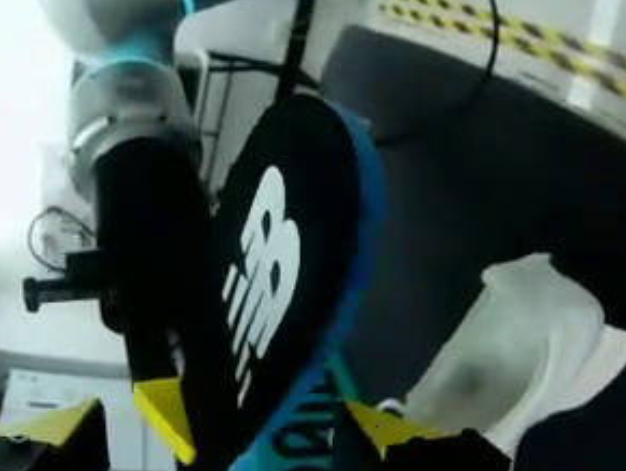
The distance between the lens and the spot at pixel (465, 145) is 425 mm.
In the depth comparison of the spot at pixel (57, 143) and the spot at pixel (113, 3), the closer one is the spot at pixel (113, 3).
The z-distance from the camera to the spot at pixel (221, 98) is 2969 mm.
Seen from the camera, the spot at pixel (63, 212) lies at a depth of 3034 mm.
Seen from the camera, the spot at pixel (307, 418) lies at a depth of 498 mm.
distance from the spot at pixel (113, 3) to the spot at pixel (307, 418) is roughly 457 mm
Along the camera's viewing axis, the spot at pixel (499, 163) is 380 mm out.
